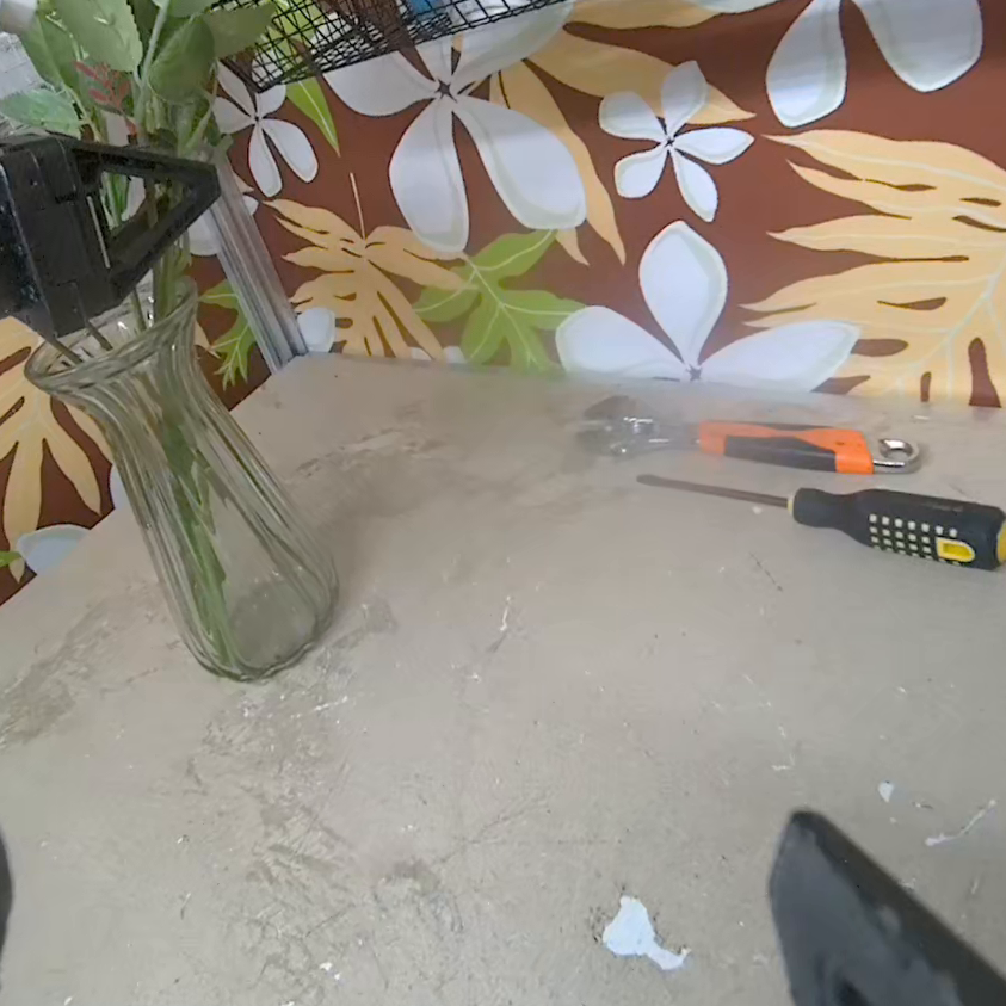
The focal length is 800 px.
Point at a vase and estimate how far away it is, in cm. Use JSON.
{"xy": [241, 557], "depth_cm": 46.2}
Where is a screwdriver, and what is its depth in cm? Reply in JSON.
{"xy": [926, 528], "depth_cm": 37.4}
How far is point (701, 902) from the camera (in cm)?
30.6
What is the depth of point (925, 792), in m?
0.307
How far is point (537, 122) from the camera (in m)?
0.576
